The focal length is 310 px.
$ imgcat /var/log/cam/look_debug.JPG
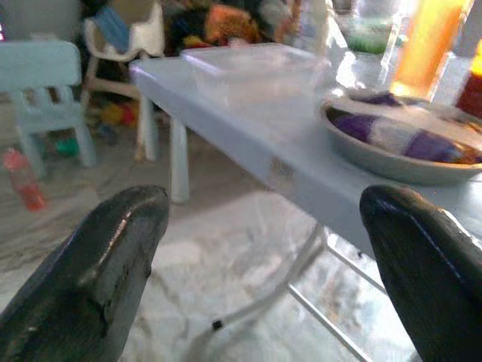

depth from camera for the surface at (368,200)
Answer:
9.4 cm
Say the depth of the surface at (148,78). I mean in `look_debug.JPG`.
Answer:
47.6 cm
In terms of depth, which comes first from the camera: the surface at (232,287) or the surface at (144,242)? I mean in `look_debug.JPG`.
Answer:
the surface at (144,242)
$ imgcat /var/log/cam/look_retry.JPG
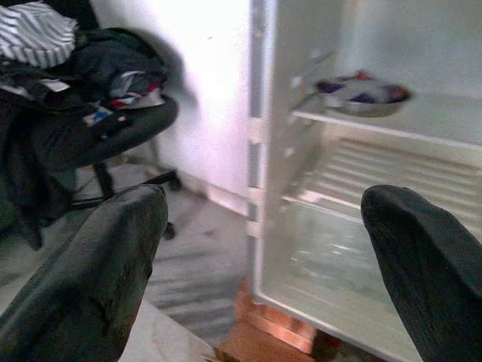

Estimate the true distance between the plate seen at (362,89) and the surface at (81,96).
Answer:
72.4 cm
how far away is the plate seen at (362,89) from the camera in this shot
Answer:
50.2 cm
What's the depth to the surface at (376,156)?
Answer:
65.6 cm
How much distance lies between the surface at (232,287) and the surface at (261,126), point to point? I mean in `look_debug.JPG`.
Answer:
82.7 cm
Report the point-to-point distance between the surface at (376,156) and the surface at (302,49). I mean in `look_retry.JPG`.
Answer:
31.7 cm
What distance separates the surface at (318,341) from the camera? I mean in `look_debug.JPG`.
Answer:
89.7 cm
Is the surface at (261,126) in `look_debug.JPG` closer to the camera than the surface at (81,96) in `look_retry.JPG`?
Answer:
yes
